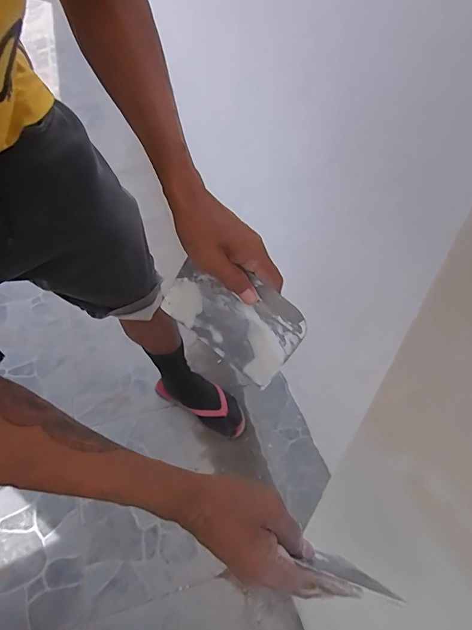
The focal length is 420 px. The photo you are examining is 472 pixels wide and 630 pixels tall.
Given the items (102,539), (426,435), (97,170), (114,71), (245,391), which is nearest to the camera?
(426,435)

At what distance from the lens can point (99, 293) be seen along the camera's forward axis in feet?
1.888

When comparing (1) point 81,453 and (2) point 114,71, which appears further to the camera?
(2) point 114,71

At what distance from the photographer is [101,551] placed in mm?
809

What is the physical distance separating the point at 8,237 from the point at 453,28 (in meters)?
0.484

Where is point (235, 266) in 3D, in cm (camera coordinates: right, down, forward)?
(0.0, -4.6, 39.6)

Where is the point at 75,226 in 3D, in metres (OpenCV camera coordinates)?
(-0.204, -0.112, 0.535)

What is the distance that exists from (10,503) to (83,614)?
0.272m

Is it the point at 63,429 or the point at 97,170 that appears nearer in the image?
the point at 63,429

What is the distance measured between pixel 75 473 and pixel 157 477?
0.063 m

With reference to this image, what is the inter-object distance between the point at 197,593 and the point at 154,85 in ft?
2.672

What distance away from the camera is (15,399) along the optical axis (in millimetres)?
330

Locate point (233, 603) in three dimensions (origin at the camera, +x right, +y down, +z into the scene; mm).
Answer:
(-4, 520, 759)

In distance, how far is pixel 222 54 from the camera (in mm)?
579

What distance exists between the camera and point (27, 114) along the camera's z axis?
0.474 m

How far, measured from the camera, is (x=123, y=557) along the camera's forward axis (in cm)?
80.0

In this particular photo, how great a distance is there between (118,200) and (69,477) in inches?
14.79

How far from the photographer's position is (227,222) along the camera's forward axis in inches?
15.29

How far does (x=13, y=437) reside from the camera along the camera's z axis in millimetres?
308

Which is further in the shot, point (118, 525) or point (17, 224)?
point (118, 525)

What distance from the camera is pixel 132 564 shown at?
0.794 metres

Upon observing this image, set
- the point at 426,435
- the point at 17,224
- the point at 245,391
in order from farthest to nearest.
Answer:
the point at 245,391, the point at 17,224, the point at 426,435

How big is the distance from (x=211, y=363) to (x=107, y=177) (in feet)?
2.073
